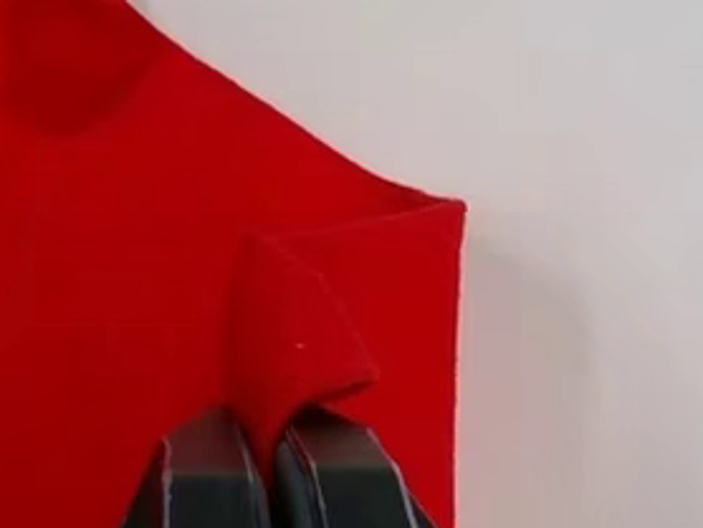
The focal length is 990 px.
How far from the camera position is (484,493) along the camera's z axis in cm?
14.5

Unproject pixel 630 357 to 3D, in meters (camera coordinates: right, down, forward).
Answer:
(0.042, 0.014, 0.158)

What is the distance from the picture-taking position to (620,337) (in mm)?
160

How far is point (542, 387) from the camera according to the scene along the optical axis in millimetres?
155

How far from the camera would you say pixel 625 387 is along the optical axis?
15.4 cm

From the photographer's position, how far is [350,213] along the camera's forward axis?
7.00 inches

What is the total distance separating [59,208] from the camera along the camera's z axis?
0.603 ft

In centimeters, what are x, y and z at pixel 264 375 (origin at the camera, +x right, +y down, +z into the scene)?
(-0.9, 1.1, 9.7)

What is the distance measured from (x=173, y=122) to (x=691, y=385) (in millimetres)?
105

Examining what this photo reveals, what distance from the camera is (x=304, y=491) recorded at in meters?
0.072

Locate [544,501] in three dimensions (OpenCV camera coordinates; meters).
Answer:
(0.027, 0.034, 0.144)

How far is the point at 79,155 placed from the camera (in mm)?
192

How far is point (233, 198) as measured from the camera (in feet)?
0.598
